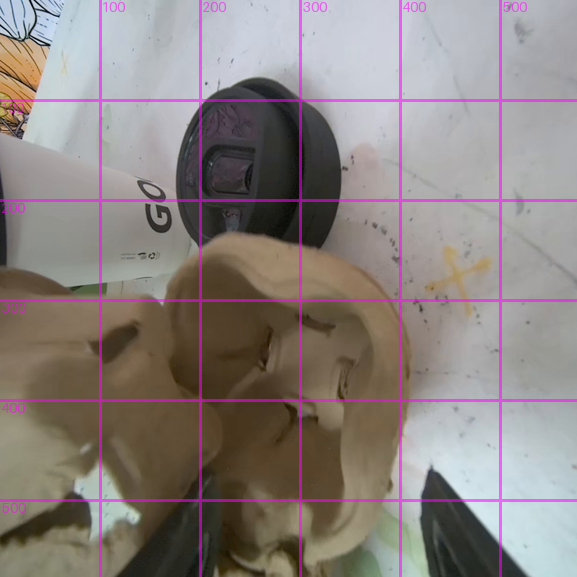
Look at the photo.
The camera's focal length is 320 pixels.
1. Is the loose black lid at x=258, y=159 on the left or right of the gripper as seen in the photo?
left
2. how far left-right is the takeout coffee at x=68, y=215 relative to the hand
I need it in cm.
left: 13.3 cm
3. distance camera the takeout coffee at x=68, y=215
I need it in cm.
about 17.4 cm
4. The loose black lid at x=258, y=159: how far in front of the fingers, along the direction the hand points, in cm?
about 8.1 cm
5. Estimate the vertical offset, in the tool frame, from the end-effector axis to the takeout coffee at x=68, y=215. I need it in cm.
up: 5.0 cm
